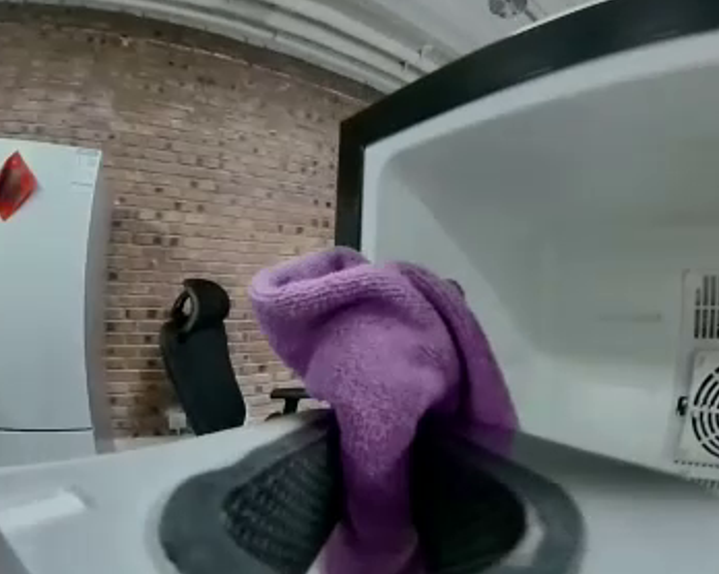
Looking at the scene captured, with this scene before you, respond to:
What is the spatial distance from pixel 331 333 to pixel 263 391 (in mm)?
1661

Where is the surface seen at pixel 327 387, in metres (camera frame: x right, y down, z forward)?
(-0.010, 0.030, 0.092)

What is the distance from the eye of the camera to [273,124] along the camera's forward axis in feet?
4.985

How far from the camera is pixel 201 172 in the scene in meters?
1.354

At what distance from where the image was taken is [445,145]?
11.1cm

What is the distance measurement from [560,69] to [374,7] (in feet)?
6.910

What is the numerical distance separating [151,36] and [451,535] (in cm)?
198.7

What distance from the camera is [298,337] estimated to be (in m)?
0.098

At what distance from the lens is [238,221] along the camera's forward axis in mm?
1475

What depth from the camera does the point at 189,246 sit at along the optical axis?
1360 mm

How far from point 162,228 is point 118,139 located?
46.4 centimetres

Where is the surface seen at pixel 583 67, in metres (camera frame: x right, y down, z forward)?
(0.063, -0.061, 0.063)

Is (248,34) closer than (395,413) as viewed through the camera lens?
No

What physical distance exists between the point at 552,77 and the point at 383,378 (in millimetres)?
102

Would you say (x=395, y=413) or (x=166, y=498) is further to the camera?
(x=395, y=413)

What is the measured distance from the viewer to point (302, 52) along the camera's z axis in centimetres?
147.0

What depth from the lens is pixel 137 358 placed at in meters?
1.259

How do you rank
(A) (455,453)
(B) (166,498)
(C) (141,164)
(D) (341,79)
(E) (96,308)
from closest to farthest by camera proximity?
(B) (166,498) < (A) (455,453) < (E) (96,308) < (C) (141,164) < (D) (341,79)

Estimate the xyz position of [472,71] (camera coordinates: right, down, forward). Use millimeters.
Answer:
(39, -75, 90)

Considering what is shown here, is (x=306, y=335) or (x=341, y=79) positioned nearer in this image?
(x=306, y=335)

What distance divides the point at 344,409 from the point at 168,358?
3.121ft

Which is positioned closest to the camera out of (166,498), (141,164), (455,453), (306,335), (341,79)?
(166,498)

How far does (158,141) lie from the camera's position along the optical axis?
4.038 feet
